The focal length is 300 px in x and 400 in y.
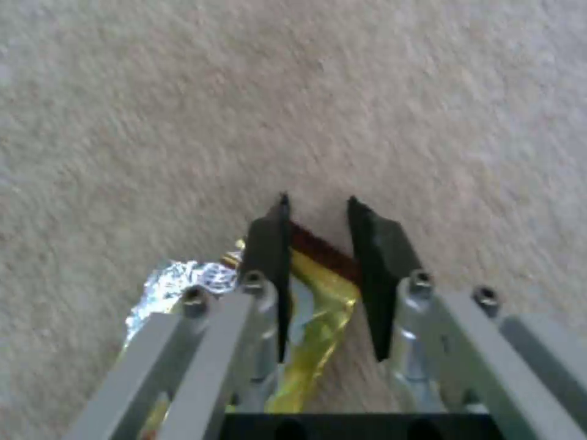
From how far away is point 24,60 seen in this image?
0.122 meters

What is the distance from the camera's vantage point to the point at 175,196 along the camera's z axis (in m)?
0.129

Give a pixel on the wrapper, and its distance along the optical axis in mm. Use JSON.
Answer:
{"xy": [318, 299], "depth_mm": 121}

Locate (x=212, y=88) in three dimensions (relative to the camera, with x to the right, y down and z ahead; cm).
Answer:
(-3.6, -4.4, 12.9)

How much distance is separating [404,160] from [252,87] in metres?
0.072

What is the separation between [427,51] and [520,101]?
0.163 ft

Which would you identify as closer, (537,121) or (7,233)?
(7,233)

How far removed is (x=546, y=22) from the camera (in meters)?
0.149

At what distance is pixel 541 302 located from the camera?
0.440ft

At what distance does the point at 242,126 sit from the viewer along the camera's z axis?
131 millimetres

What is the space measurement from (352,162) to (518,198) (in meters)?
0.080

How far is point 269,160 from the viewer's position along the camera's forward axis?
0.131 meters

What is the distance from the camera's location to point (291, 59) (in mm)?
132

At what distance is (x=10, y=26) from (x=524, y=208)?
232 mm

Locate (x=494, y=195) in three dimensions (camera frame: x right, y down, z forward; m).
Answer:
(0.092, -0.009, 0.137)

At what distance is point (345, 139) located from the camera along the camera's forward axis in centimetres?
13.2
